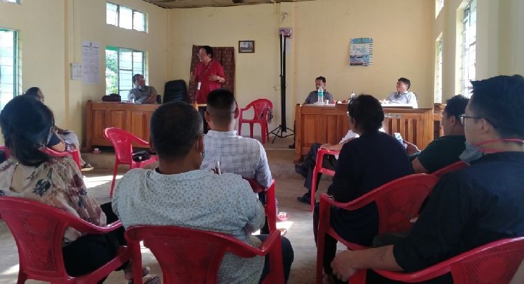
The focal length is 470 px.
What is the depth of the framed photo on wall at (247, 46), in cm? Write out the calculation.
Edge pixels: (238, 46), (254, 46)
Physical span ≈ 33.3 cm
Apparent span = 254 - 238 = 16 px
Depth = focal length * physical span / apparent span = 470 * 33.3 / 16 = 978.2 cm
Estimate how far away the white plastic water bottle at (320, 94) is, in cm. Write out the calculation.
Edge pixels: (320, 85), (320, 104)
Physical span ≈ 27.0 cm
Apparent span = 104 - 85 = 19 px
Depth = focal length * physical span / apparent span = 470 * 27.0 / 19 = 667.9 cm
